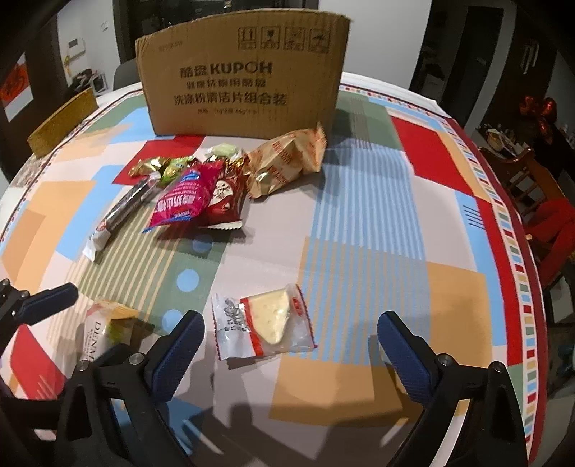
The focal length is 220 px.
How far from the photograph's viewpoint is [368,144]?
0.810ft

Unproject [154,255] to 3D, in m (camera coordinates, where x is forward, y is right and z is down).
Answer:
(0.151, -0.106, 0.006)

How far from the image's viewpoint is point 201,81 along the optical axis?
16.9 centimetres

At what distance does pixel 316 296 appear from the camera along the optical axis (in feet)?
0.467

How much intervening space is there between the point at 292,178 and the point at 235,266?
3.53 inches

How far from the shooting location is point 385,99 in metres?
0.373

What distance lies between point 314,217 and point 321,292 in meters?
0.062

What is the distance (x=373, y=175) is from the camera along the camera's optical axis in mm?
211

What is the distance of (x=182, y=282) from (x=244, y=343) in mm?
64

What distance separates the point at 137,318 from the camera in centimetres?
11.3

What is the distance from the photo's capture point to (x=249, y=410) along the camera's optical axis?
102 mm

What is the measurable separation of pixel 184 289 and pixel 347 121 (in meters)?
0.297

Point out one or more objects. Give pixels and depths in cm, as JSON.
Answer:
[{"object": "red packet", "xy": [225, 199], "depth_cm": 15.7}, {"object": "counter", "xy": [377, 230], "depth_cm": 17.3}, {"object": "brown KUPOH cardboard box", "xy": [241, 75], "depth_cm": 16.3}, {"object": "crinkled gold bag", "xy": [284, 162], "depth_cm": 17.3}, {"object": "magenta pouch", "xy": [183, 198], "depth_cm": 14.0}]

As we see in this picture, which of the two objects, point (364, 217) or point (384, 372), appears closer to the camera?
point (384, 372)

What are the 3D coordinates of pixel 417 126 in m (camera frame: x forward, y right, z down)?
(0.308, 0.228, -0.217)

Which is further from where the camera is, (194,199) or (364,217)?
(364,217)

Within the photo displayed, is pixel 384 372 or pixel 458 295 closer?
pixel 384 372

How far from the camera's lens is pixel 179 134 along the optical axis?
23.3cm
